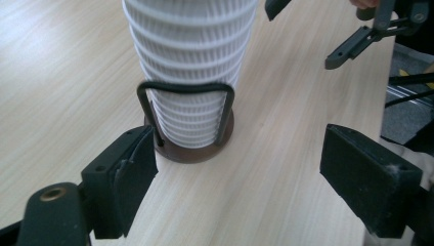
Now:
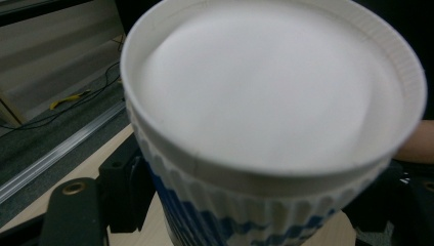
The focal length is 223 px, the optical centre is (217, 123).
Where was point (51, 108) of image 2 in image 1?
out of view
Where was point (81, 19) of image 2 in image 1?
out of view
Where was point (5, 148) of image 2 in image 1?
out of view
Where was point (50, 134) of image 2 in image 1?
out of view
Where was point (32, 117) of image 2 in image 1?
out of view
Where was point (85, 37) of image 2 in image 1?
out of view
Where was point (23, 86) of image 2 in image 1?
out of view
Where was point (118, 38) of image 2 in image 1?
out of view
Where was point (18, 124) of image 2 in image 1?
out of view
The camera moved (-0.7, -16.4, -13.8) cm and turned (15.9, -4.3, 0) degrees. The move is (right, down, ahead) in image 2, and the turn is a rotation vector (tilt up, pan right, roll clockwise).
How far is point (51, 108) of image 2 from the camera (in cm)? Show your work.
In image 1: out of view, so can't triangulate
Depth ≈ 155.9 cm
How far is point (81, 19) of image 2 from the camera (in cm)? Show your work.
In image 1: out of view, so can't triangulate
Depth ≈ 154.1 cm
